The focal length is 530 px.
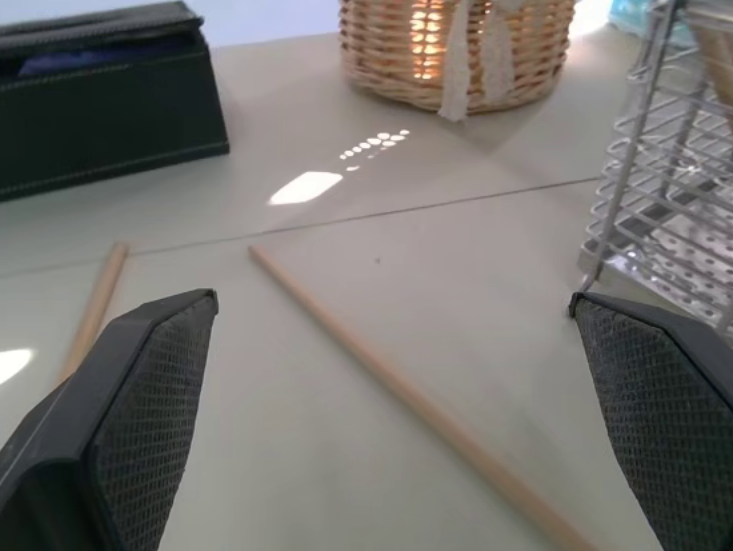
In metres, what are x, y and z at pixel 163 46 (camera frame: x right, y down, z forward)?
(-0.140, -0.159, 0.355)

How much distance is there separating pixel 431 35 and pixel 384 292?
0.219 meters

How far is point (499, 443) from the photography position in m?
0.199

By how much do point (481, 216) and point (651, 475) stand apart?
0.245m

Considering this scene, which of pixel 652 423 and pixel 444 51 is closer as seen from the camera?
pixel 652 423

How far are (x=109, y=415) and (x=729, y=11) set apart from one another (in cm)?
19.1

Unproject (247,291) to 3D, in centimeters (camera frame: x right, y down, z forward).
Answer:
(-6.2, 0.8, 27.1)

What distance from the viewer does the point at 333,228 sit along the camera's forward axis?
0.311 meters

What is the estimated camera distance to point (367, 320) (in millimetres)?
251

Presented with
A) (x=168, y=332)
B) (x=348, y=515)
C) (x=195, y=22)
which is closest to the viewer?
(x=168, y=332)

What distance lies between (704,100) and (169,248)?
10.50 inches

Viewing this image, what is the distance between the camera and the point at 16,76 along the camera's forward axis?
0.325 metres

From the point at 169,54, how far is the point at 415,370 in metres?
0.275

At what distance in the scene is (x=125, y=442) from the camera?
0.205 feet

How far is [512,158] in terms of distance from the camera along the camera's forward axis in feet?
1.196

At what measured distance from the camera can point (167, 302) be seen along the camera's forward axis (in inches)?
3.44

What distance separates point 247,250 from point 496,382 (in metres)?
0.157

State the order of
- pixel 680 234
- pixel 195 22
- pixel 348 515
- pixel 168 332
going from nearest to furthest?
1. pixel 168 332
2. pixel 348 515
3. pixel 680 234
4. pixel 195 22

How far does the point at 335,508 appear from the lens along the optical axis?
0.181 metres

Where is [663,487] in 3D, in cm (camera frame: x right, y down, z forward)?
(4.1, 3.0, 7.5)

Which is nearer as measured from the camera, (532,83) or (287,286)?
(287,286)

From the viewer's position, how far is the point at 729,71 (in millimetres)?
178

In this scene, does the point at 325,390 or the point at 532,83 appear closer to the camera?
the point at 325,390
